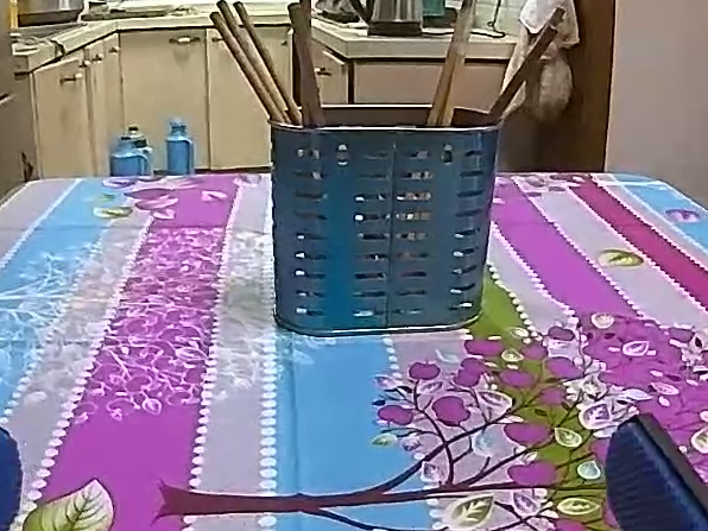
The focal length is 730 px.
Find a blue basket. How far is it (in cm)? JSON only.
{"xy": [380, 201], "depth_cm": 47.0}
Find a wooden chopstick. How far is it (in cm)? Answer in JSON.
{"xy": [446, 89], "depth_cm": 51.0}
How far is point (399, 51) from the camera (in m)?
1.84
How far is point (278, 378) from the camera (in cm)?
44.4
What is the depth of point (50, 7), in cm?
307.6
